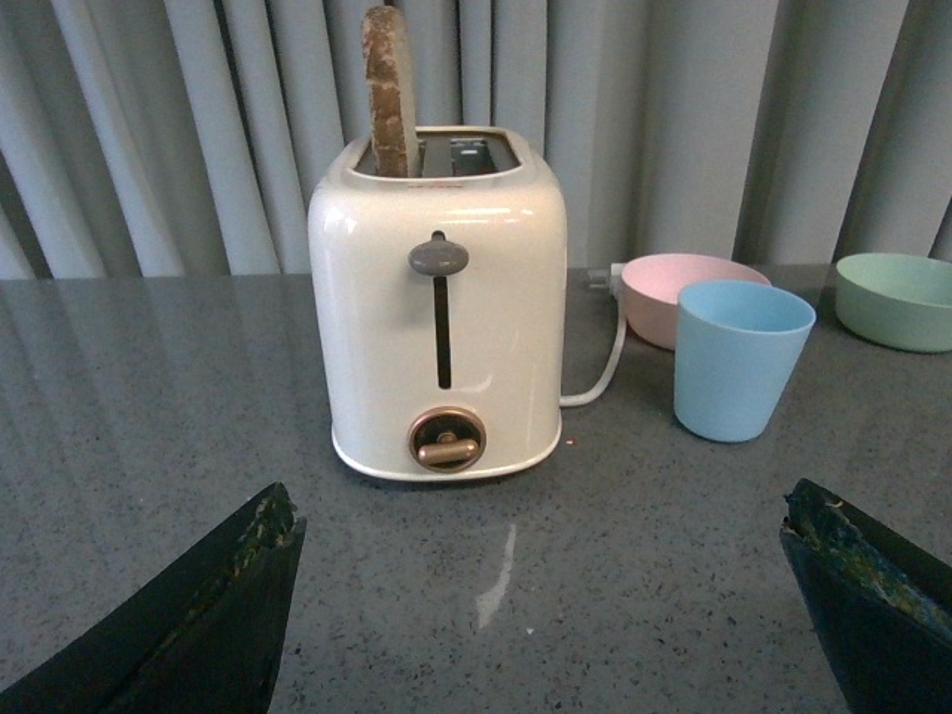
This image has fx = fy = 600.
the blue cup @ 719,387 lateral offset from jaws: 13.2 cm to the right.
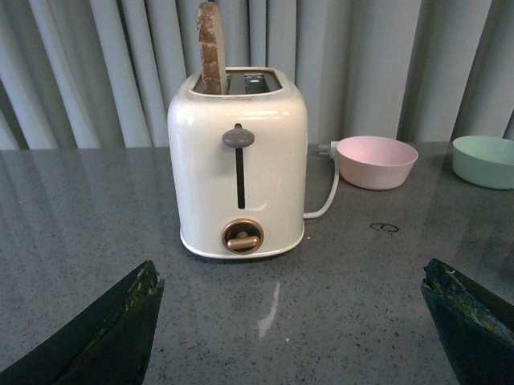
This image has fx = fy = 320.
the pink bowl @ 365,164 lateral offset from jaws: 13.9 cm to the right.
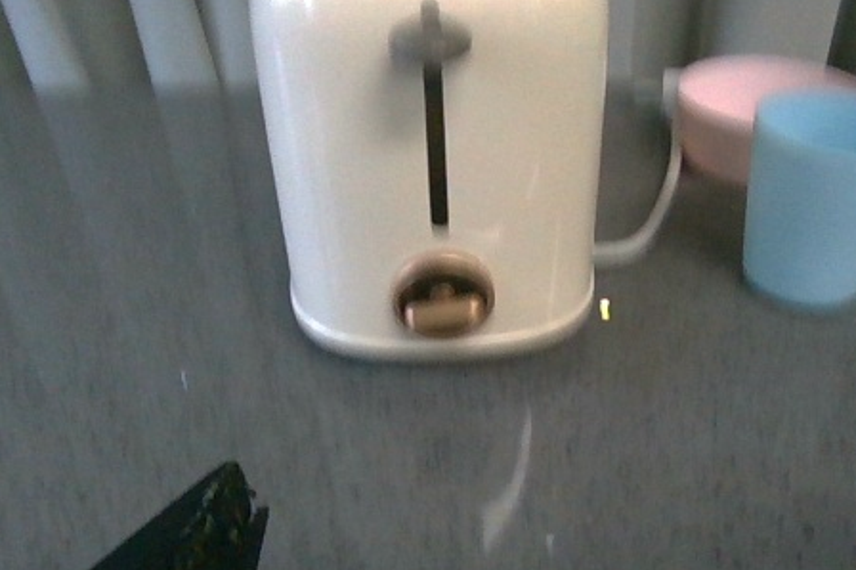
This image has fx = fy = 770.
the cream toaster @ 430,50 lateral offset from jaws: 2.4 cm to the left.
